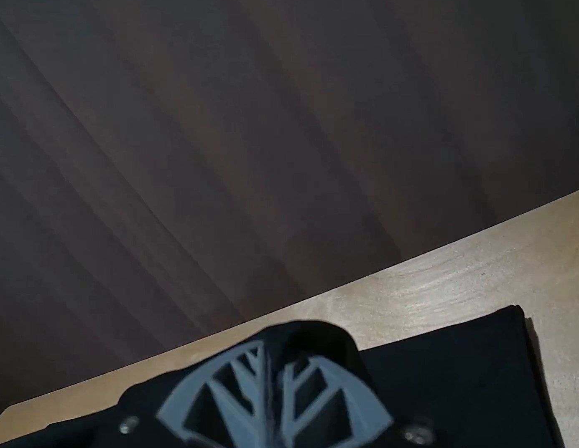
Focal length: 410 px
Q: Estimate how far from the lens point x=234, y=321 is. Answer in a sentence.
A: The depth is 1188 millimeters.
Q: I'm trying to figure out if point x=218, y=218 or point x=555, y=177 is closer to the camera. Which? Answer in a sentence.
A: That's point x=555, y=177.
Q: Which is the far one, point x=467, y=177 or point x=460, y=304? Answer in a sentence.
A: My answer is point x=467, y=177.
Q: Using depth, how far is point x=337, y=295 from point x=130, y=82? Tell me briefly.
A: Close to 752 millimeters.
